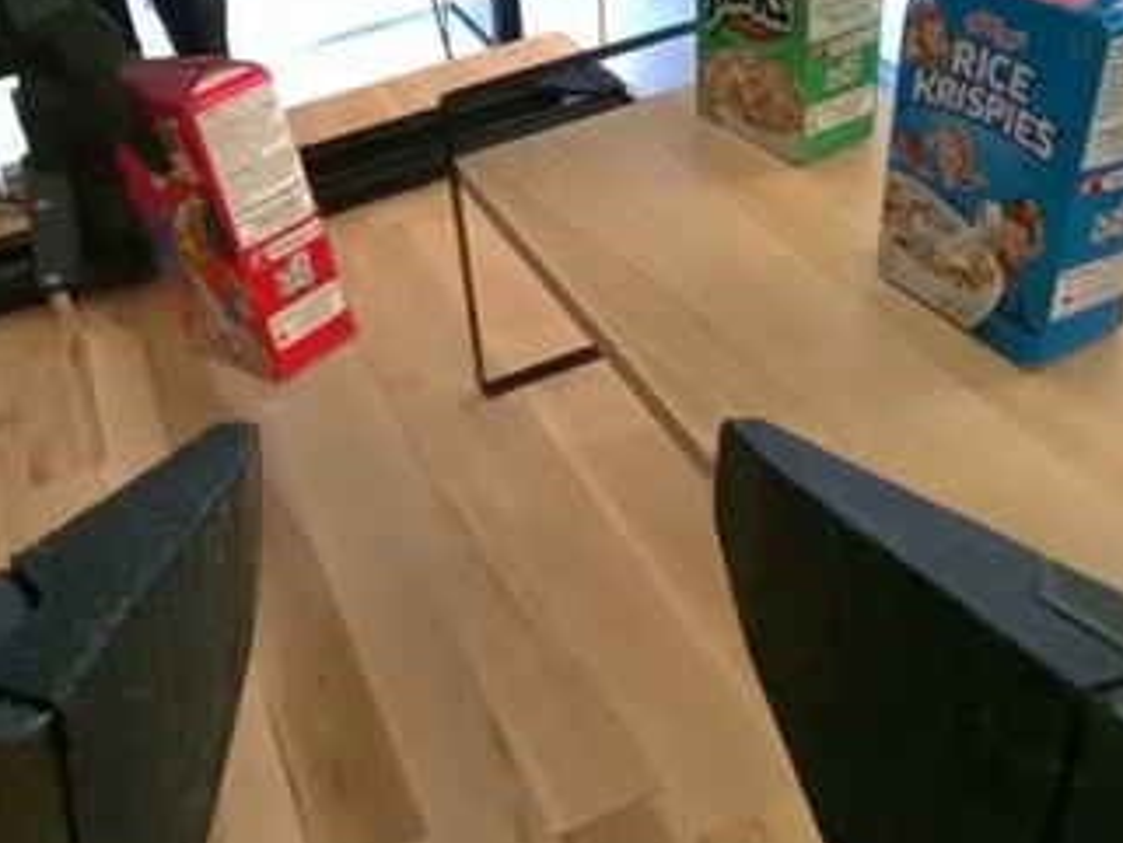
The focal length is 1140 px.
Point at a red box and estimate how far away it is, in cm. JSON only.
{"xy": [239, 232], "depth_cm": 43.2}
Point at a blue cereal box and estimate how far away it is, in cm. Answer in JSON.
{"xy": [1054, 36], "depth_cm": 32.2}
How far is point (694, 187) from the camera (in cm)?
49.5
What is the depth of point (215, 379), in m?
0.676
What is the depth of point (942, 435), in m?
0.357
